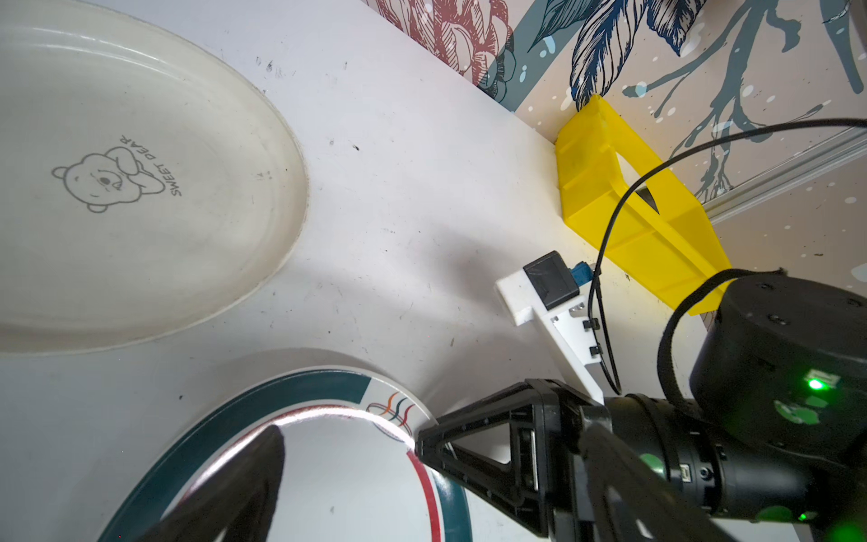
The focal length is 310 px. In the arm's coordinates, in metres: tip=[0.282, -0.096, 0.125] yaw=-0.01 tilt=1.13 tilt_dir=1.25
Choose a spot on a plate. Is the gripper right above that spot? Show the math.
Plate: at (155, 177)
Where the gripper would land: (318, 457)
Offset right in the image ≈ -0.126 m
Offset up in the image ≈ 0.136 m
Image right, in the arm's axes = (cos(yaw), sin(yaw)) = (cos(-0.01), sin(-0.01)) = (1.000, -0.010)
Image up, in the arm's axes = (-sin(yaw), cos(yaw)) = (0.010, 1.000)
Move = offset right · image right + offset up · image up = -0.126 · (1.000, -0.010) + 0.136 · (0.010, 1.000) = (-0.125, 0.137) m
New position = tip + move = (0.282, -0.096) + (-0.125, 0.137) = (0.157, 0.041) m
Distance to move = √((-0.125)² + 0.137²) = 0.185 m
Lined up (within 0.02 m)? 0.185 ≥ 0.02, so no
